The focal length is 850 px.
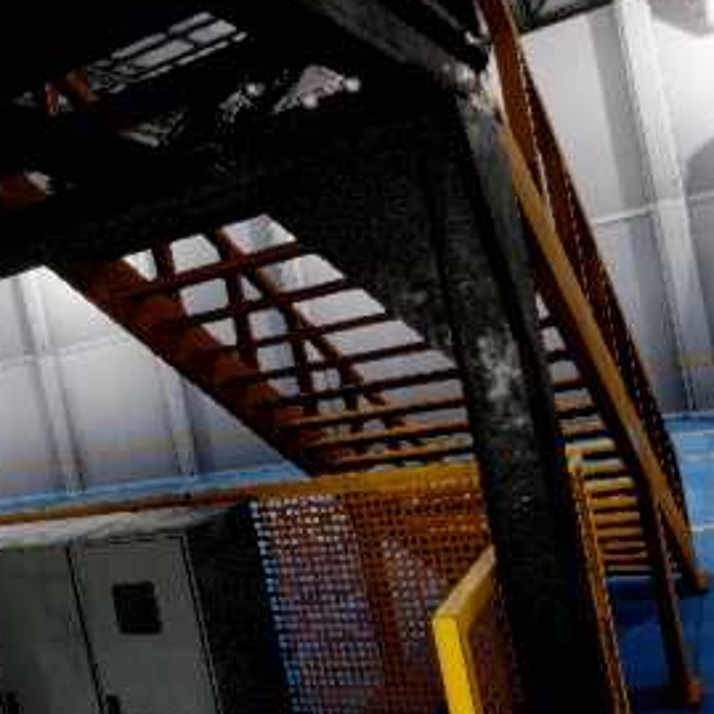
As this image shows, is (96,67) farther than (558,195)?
Yes

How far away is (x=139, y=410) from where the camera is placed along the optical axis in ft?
72.4

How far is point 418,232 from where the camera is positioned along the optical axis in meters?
2.33

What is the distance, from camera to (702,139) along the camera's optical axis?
16703 millimetres

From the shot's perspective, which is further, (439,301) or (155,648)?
(155,648)

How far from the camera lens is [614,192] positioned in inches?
682

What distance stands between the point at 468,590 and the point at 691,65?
16661mm

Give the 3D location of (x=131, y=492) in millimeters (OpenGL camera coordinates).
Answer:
(-6011, -3578, -21521)

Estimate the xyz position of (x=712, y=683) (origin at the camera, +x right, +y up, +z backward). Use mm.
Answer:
(2443, -2314, -6239)

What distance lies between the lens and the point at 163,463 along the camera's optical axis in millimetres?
21942

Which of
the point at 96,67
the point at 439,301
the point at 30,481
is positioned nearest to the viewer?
the point at 439,301

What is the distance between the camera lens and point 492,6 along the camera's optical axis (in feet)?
13.0

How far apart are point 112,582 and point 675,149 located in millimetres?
15357

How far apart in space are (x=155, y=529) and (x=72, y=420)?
20.3 metres

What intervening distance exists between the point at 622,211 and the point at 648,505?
12.3 m

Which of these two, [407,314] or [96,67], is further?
[96,67]

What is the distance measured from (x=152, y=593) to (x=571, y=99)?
15719mm

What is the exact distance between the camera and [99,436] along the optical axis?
22651 mm

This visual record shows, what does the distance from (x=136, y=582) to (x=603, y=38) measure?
1603 centimetres

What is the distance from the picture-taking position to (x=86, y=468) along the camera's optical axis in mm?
22948

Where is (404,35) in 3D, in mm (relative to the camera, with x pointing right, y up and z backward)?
(82, 645, -1768)

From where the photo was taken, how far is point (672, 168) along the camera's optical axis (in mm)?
16699

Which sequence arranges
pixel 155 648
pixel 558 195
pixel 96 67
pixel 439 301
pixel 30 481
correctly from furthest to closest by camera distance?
pixel 30 481 > pixel 96 67 > pixel 558 195 > pixel 155 648 > pixel 439 301
